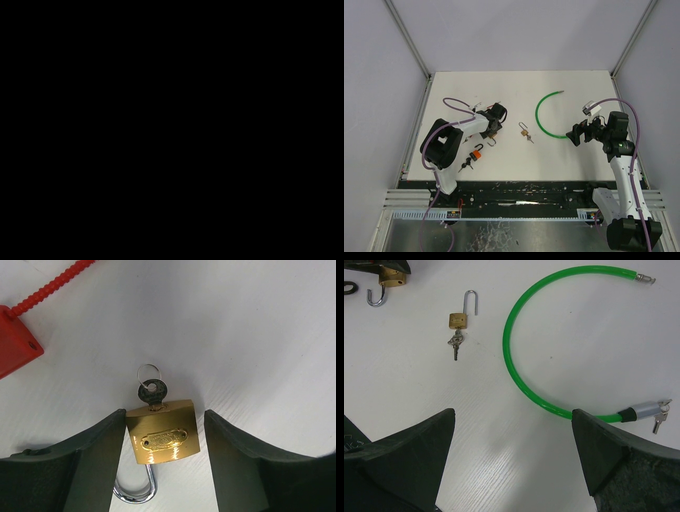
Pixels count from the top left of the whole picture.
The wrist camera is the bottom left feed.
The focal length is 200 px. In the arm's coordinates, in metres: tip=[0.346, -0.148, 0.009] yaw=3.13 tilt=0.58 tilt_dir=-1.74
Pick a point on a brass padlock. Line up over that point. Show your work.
Brass padlock: pixel (164, 438)
Where the gripper would land: (164, 414)
Error right in the image ≈ -0.002 m
Error up in the image ≈ -0.011 m
Image right, in the arm's axes = (cos(yaw), sin(yaw)) = (cos(3.13), sin(3.13)) = (-1.000, 0.012)
Image up, in the arm's axes = (-sin(yaw), cos(yaw)) = (-0.012, -1.000)
Move = error right · image right + error up · image up = -0.002 · (-1.000, 0.012) + (-0.011) · (-0.012, -1.000) = (0.002, 0.011) m
New position = tip + move = (0.346, -0.148) + (0.002, 0.011) = (0.348, -0.137) m
Distance to move = √(0.002² + 0.011²) = 0.011 m
Lined up already (within 0.02 m)? 0.011 < 0.02, so yes
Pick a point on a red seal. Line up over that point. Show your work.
Red seal: pixel (15, 347)
Where the gripper would land: (164, 414)
Error right in the image ≈ -0.086 m
Error up in the image ≈ 0.051 m
Image right, in the arm's axes = (cos(yaw), sin(yaw)) = (cos(3.13), sin(3.13)) = (-1.000, 0.012)
Image up, in the arm's axes = (-sin(yaw), cos(yaw)) = (-0.012, -1.000)
Move = error right · image right + error up · image up = -0.086 · (-1.000, 0.012) + 0.051 · (-0.012, -1.000) = (0.085, -0.052) m
New position = tip + move = (0.346, -0.148) + (0.085, -0.052) = (0.431, -0.200) m
Distance to move = √(0.085² + (-0.052)²) = 0.100 m
Lined up already (within 0.02 m)? 0.100 ≥ 0.02, so no
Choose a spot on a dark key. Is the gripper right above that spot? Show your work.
Dark key: pixel (152, 391)
Where the gripper would land: (164, 414)
Error right in the image ≈ -0.008 m
Error up in the image ≈ 0.019 m
Image right, in the arm's axes = (cos(yaw), sin(yaw)) = (cos(3.13), sin(3.13)) = (-1.000, 0.012)
Image up, in the arm's axes = (-sin(yaw), cos(yaw)) = (-0.012, -1.000)
Move = error right · image right + error up · image up = -0.008 · (-1.000, 0.012) + 0.019 · (-0.012, -1.000) = (0.008, -0.019) m
New position = tip + move = (0.346, -0.148) + (0.008, -0.019) = (0.354, -0.167) m
Distance to move = √(0.008² + (-0.019)²) = 0.021 m
Lined up (within 0.02 m)? 0.021 ≥ 0.02, so no
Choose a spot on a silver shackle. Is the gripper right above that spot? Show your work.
Silver shackle: pixel (137, 491)
Where the gripper would land: (164, 414)
Error right in the image ≈ -0.023 m
Error up in the image ≈ -0.072 m
Image right, in the arm's axes = (cos(yaw), sin(yaw)) = (cos(3.13), sin(3.13)) = (-1.000, 0.012)
Image up, in the arm's axes = (-sin(yaw), cos(yaw)) = (-0.012, -1.000)
Move = error right · image right + error up · image up = -0.023 · (-1.000, 0.012) + (-0.072) · (-0.012, -1.000) = (0.024, 0.072) m
New position = tip + move = (0.346, -0.148) + (0.024, 0.072) = (0.370, -0.076) m
Distance to move = √(0.024² + 0.072²) = 0.076 m
Lined up (within 0.02 m)? 0.076 ≥ 0.02, so no
